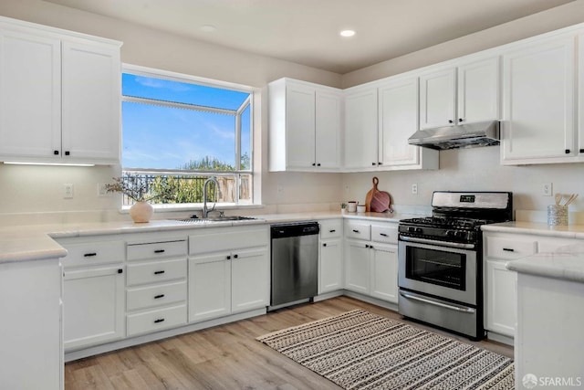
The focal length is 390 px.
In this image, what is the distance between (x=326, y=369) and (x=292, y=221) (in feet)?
5.01

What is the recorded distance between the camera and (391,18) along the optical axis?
342 centimetres

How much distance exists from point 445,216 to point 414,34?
5.85 feet

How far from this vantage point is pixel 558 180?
318 cm

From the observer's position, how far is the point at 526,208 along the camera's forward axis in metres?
3.37

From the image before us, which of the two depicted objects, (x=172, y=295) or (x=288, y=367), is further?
(x=172, y=295)

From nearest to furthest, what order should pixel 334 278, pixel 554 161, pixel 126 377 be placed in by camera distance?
pixel 126 377, pixel 554 161, pixel 334 278

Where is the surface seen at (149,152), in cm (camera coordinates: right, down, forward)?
(-136, -40, 373)

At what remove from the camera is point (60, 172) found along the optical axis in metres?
3.19

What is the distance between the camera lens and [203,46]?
397 cm

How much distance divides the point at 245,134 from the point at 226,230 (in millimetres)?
1459

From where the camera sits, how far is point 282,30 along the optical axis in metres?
3.69

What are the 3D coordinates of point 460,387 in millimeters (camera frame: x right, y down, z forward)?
(995, 1138, 2322)

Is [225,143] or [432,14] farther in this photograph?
[225,143]

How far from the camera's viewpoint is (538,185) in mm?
3293

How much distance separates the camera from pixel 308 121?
436 centimetres

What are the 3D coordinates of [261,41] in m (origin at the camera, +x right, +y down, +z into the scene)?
(-0.31, -1.55, 3.97)

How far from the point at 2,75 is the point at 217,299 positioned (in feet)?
7.40

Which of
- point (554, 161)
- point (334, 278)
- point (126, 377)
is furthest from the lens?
point (334, 278)

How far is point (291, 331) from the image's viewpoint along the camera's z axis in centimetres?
323

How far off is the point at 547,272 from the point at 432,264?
7.15ft

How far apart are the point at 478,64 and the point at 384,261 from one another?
1943 mm

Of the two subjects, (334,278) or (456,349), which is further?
(334,278)
